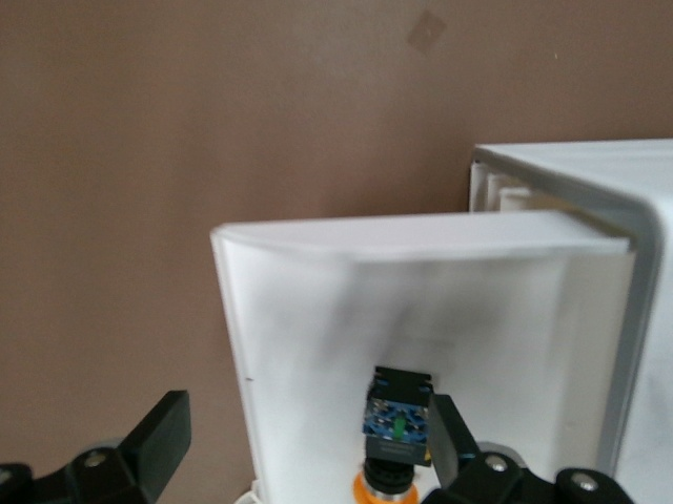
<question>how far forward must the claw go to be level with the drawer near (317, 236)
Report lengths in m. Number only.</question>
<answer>0.018</answer>
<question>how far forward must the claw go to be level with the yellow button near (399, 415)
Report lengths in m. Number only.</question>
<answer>0.044</answer>
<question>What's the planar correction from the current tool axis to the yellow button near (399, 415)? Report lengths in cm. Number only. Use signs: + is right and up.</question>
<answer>[+4.2, -3.0]</answer>
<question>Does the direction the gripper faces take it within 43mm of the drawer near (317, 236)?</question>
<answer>No</answer>
